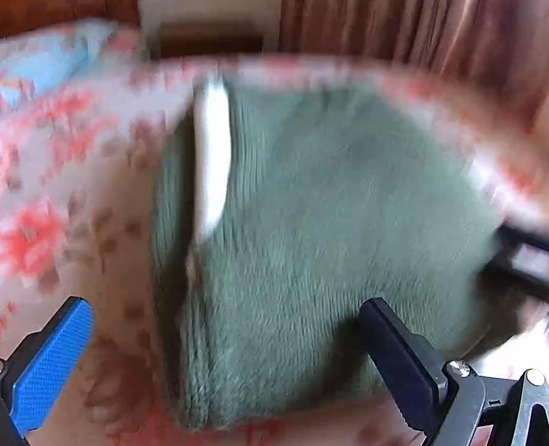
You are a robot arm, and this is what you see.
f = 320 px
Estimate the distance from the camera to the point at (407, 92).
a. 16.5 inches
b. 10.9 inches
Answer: a
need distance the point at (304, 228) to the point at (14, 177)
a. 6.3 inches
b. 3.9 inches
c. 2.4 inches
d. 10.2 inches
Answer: d
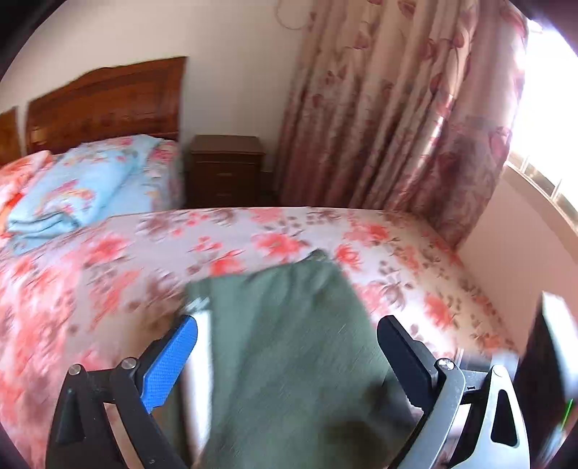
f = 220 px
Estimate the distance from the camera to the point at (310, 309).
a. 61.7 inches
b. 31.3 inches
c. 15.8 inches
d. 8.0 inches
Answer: d
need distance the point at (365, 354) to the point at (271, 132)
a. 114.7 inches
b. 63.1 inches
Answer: b
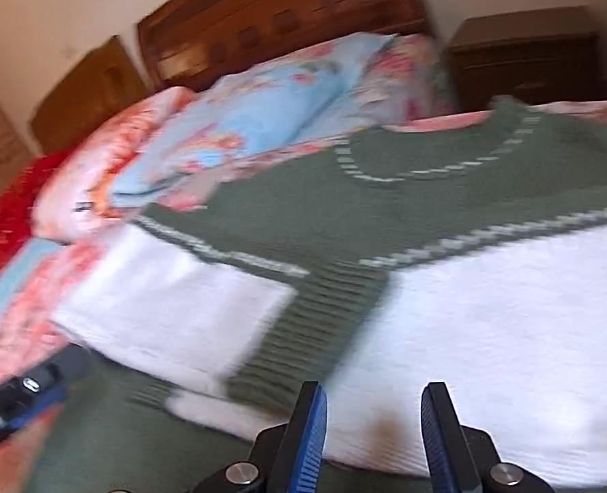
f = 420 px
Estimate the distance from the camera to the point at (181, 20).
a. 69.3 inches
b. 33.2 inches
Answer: a
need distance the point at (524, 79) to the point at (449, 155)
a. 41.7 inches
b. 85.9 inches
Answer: a
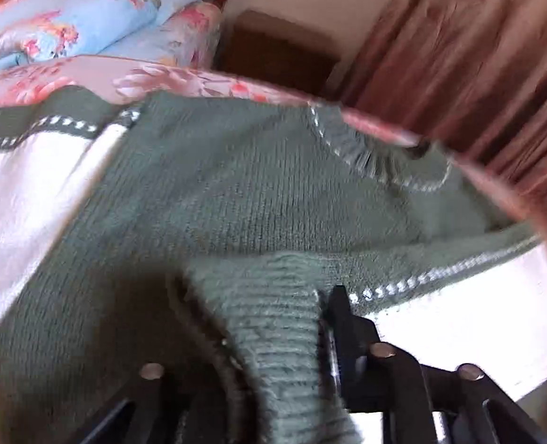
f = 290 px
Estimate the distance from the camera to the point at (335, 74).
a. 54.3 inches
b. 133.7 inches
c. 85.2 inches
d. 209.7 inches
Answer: a
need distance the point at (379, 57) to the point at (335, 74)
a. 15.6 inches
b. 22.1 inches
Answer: a
